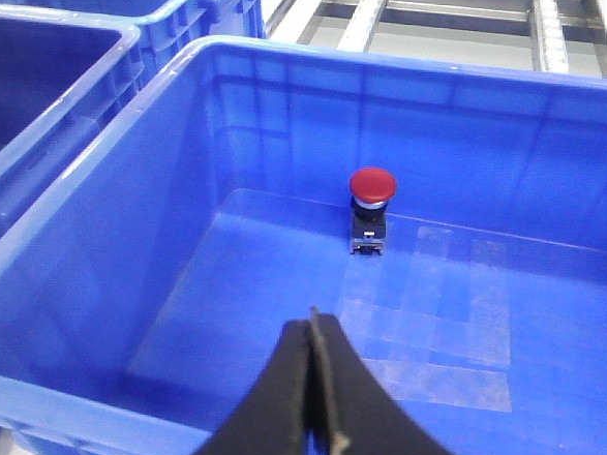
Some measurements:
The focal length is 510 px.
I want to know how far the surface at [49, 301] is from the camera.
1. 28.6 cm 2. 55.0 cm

1.

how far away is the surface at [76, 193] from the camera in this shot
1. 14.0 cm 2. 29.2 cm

2.

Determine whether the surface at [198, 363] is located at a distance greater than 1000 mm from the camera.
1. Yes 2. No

2.

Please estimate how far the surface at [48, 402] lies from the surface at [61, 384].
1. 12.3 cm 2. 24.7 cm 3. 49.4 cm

1.

